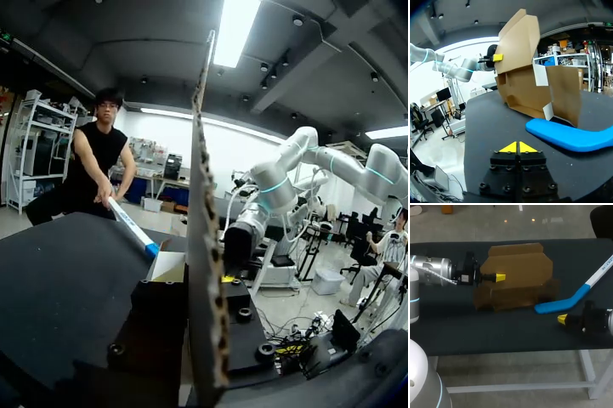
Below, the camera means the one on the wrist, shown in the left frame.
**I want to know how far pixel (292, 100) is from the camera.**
Roughly 3.47 metres.

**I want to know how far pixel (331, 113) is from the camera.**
Roughly 3.30 metres.

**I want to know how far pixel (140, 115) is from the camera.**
Roughly 4.66 metres.

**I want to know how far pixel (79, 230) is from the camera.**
Roughly 0.50 metres.

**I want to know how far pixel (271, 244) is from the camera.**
Roughly 1.44 metres.

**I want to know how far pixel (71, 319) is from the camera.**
Roughly 0.18 metres.

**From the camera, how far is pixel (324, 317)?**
Roughly 1.17 metres.

